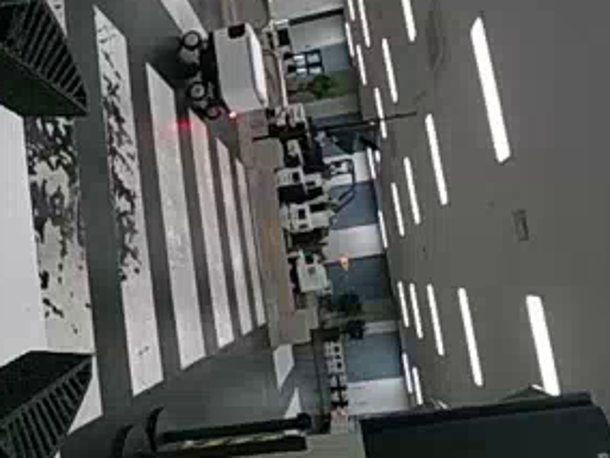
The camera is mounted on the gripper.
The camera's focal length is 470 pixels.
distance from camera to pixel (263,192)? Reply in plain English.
From where the picture was taken, pixel (263,192) is about 746.8 cm away.
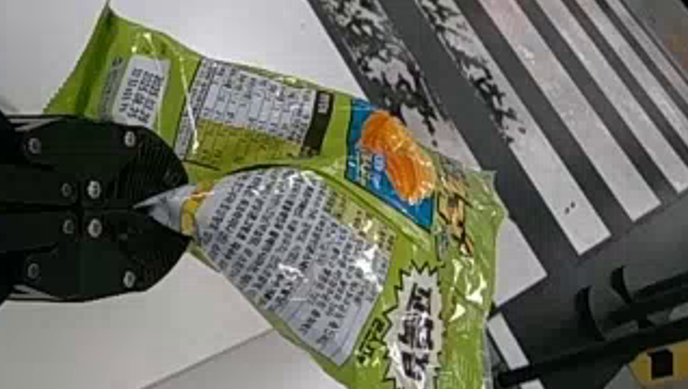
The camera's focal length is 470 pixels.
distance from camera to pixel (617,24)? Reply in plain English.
From where the picture was taken, pixel (617,24) is about 480.5 cm away.
